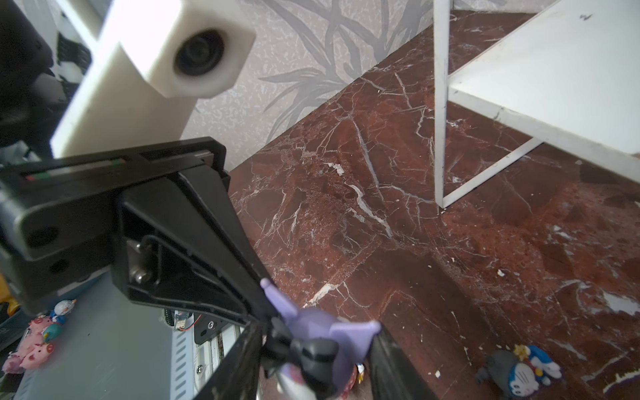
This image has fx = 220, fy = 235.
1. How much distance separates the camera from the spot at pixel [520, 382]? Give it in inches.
~6.7 in.
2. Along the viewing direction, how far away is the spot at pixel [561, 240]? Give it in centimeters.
~22.7 cm.
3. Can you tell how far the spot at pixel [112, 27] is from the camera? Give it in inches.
~2.5 in.
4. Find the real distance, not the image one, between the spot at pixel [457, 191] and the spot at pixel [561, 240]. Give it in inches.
~4.1 in.
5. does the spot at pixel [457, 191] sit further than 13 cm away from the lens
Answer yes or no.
Yes.
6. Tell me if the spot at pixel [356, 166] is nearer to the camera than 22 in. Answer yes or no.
Yes.
